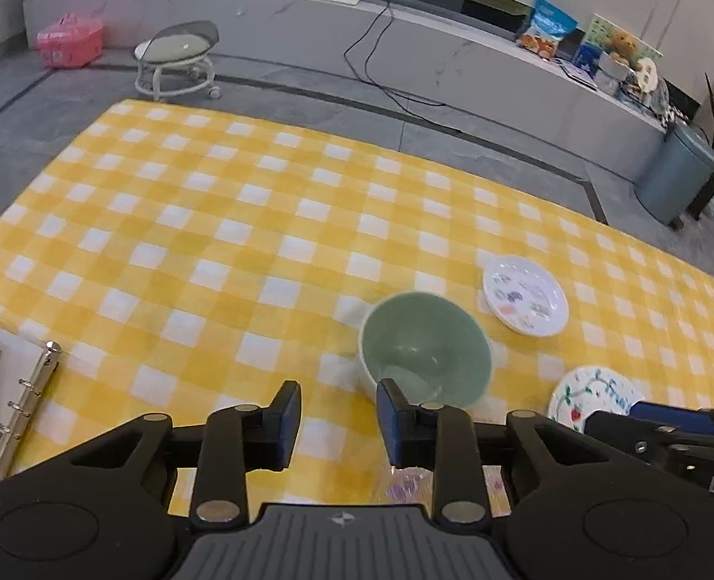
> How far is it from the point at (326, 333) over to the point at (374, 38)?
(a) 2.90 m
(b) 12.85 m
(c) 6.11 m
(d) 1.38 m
d
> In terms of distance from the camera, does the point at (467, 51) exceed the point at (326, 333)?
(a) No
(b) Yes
b
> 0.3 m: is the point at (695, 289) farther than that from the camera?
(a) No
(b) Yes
b
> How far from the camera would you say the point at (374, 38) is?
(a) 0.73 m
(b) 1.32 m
b
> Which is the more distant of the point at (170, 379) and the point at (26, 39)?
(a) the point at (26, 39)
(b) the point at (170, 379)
a
